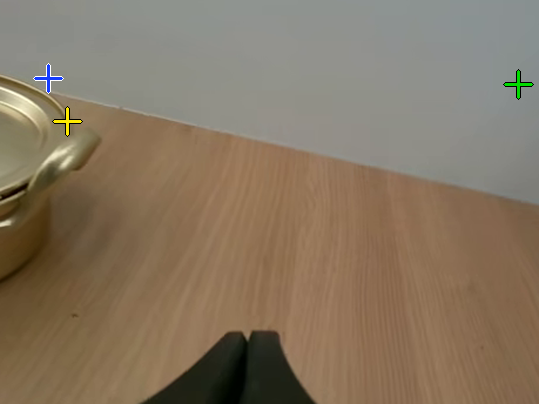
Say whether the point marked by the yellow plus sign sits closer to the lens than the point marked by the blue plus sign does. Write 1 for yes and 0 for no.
1
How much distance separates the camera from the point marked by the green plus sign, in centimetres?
That's 42.0cm.
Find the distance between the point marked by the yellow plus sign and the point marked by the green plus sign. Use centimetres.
Around 38.8cm, point to point.
